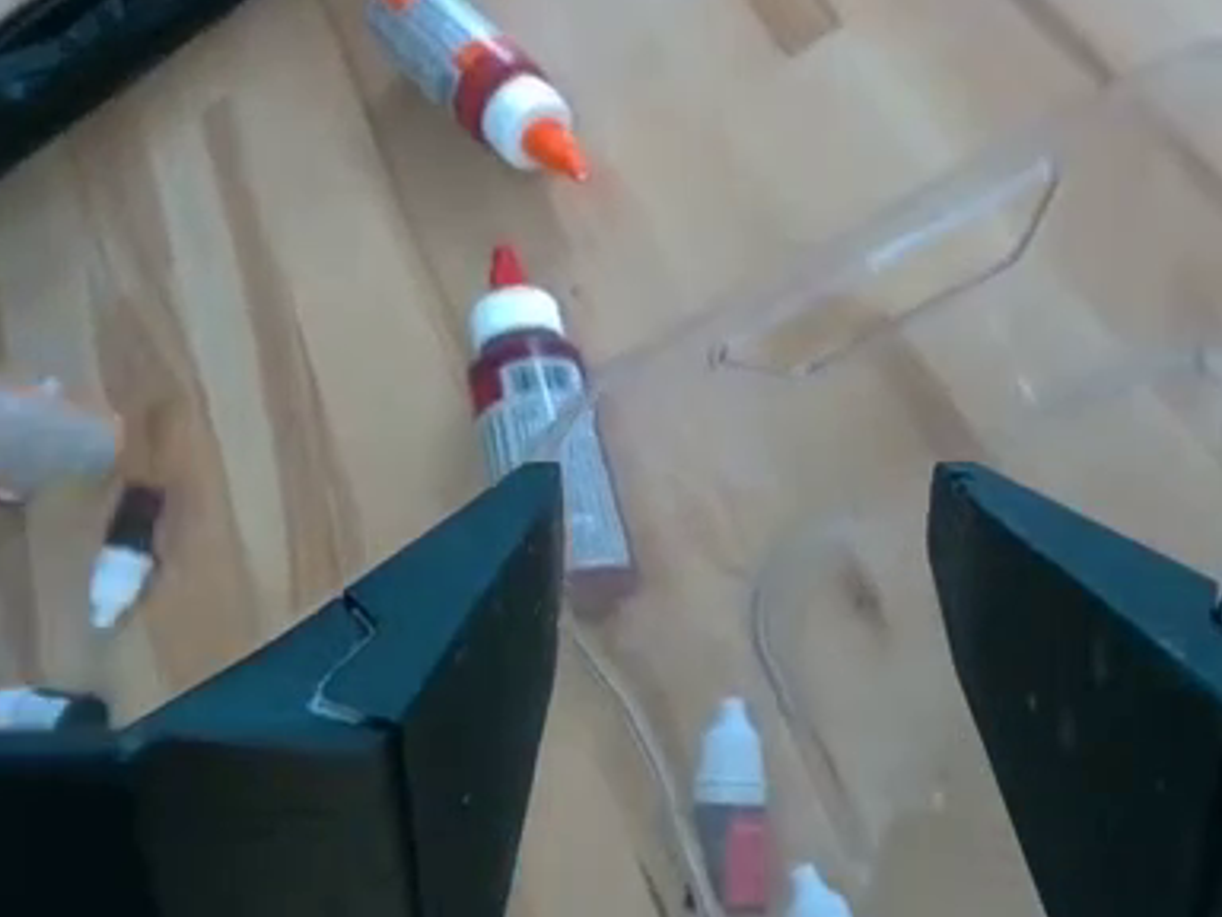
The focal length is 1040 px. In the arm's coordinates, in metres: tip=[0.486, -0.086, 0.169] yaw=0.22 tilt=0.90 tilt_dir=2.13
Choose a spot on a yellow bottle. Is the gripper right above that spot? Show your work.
Yellow bottle: at (27, 440)
Where the gripper would land: (993, 717)
Offset right in the image: about -0.271 m
Offset up in the image: about 0.087 m
Image right, in the arm's axes = (cos(yaw), sin(yaw)) = (cos(0.22), sin(0.22)) = (0.976, 0.218)
Image up, in the arm's axes = (-sin(yaw), cos(yaw)) = (-0.218, 0.976)
Move = offset right * image right + offset up * image up = -0.271 * (0.976, 0.218) + 0.087 * (-0.218, 0.976) = (-0.283, 0.026) m
New position = tip + move = (0.486, -0.086) + (-0.283, 0.026) = (0.203, -0.060) m
Length of the move = sqrt((-0.283)^2 + 0.026^2) = 0.284 m
Lined up (within 0.02 m)? 0.284 >= 0.02, so no
